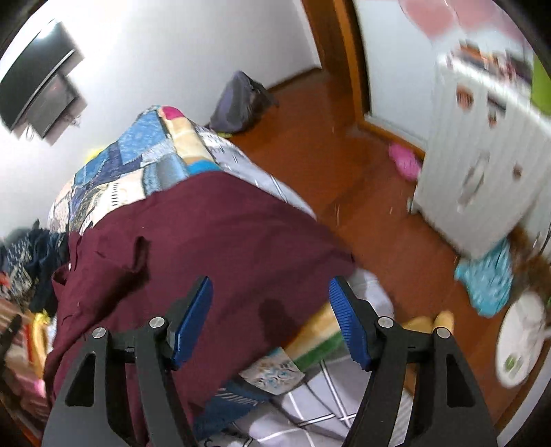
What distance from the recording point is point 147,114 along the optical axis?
68.2 cm

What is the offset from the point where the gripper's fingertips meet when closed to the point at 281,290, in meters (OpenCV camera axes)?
(0.009, 0.014, 0.036)

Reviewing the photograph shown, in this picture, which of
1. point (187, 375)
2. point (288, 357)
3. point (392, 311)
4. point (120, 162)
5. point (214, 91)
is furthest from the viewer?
point (214, 91)

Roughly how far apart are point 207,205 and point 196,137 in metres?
0.53

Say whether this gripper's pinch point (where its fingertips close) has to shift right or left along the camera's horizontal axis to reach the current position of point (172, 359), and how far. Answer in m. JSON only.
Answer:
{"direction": "left", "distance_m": 0.036}

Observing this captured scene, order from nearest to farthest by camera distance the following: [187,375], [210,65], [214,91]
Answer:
[187,375], [210,65], [214,91]

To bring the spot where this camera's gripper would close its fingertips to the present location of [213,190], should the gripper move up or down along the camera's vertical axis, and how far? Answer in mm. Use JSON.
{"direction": "up", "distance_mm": 84}

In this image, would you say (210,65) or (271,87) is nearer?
(210,65)

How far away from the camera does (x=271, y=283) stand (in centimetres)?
16.7

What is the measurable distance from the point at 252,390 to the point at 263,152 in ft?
3.97

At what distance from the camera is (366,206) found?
80.5 cm

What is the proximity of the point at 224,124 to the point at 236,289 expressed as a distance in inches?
57.27

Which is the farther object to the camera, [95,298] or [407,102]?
[407,102]

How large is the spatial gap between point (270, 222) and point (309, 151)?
0.97 meters

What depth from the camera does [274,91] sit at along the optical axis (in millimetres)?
1640

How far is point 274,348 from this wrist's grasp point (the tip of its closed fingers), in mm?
57

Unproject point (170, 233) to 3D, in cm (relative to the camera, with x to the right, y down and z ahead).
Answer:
(-10.7, 0.7, 21.6)

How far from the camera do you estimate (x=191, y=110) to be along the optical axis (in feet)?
4.59

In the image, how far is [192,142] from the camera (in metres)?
0.61

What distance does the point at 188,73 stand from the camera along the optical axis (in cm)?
117.6

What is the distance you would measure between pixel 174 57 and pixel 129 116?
53.4cm

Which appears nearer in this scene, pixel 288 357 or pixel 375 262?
pixel 288 357

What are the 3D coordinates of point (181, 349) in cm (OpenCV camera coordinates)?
(-3.3, 4.7, 6.7)

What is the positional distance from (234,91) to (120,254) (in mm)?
1397

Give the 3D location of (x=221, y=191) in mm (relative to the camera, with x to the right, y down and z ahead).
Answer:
(-60, -46, 262)

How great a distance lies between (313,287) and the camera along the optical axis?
0.563 feet

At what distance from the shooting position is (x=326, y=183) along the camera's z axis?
3.054 feet
